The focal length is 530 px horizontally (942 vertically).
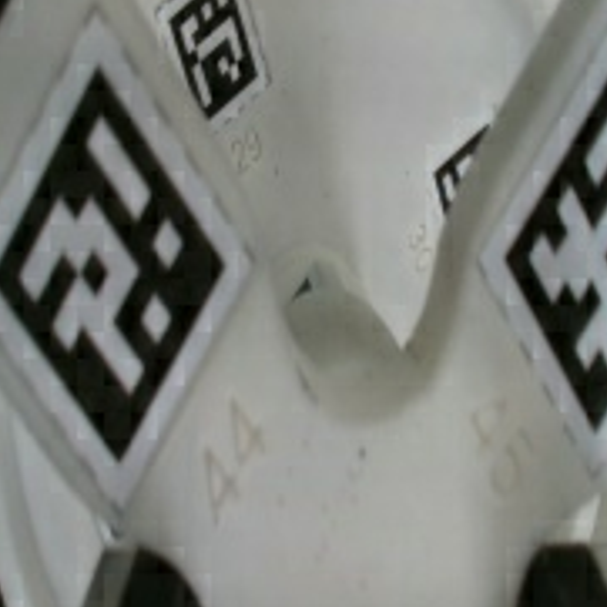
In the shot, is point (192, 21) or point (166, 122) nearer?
point (166, 122)

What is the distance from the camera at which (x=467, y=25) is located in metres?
0.137

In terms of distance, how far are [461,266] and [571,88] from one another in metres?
0.014

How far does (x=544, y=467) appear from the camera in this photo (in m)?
0.054

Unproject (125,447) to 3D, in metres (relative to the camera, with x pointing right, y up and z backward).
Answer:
(-0.017, -0.008, -0.051)

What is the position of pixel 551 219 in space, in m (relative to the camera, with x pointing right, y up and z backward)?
(0.024, 0.005, -0.051)

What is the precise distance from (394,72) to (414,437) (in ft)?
0.309

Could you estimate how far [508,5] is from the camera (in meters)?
0.136

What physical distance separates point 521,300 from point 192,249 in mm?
32

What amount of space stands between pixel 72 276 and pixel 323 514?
2.7 cm

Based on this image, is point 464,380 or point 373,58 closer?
point 464,380

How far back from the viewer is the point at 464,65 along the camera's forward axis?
5.41 inches

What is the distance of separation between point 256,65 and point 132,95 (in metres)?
0.093

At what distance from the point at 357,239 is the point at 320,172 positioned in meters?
0.014

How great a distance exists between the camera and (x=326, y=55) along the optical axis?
13.6 cm

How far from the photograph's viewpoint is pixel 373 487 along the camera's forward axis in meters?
0.054

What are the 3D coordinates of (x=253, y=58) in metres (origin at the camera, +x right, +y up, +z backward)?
(-0.013, 0.035, -0.135)

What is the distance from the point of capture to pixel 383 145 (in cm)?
13.9

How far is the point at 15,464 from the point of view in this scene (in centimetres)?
14.1

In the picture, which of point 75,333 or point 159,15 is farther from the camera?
point 159,15

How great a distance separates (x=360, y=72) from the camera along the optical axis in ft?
0.449
